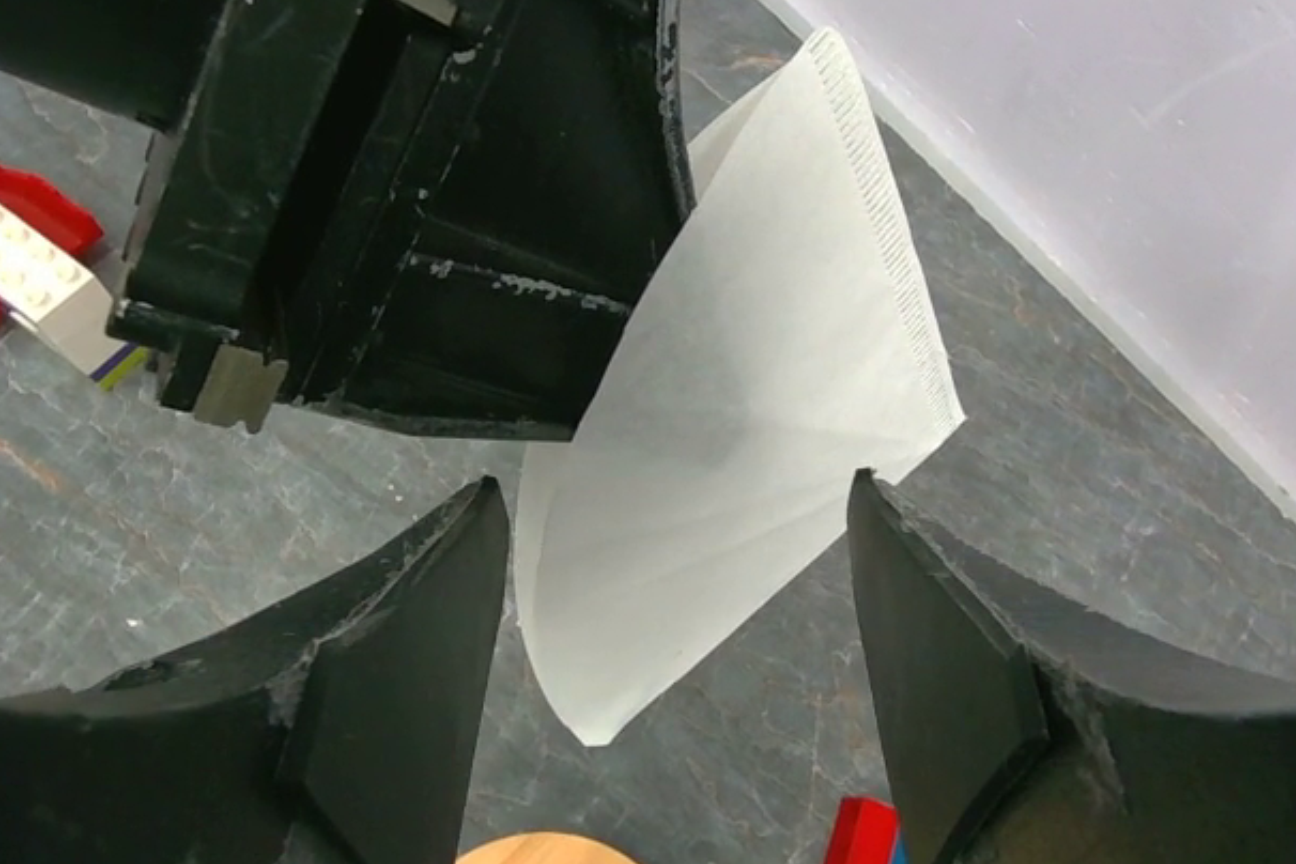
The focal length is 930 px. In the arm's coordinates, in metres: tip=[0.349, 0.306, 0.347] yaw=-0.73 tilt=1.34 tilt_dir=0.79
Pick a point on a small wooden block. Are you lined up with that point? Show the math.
Small wooden block: at (561, 860)
Going straight down, the gripper lands at: (655, 536)
Offset right in the image ≈ 0.000 m
Offset up in the image ≈ -0.058 m
Image right, in the arm's axes = (cos(yaw), sin(yaw)) = (cos(-0.73), sin(-0.73)) = (0.745, -0.667)
Image up, in the arm's axes = (-sin(yaw), cos(yaw)) = (0.667, 0.745)
Move = offset right · image right + offset up · image up = 0.000 · (0.745, -0.667) + (-0.058) · (0.667, 0.745) = (-0.039, -0.043) m
New position = tip + move = (0.349, 0.306) + (-0.039, -0.043) = (0.310, 0.263) m
Length of the move = √((-0.039)² + (-0.043)²) = 0.058 m
Lined up (within 0.02 m)? 0.058 ≥ 0.02, so no
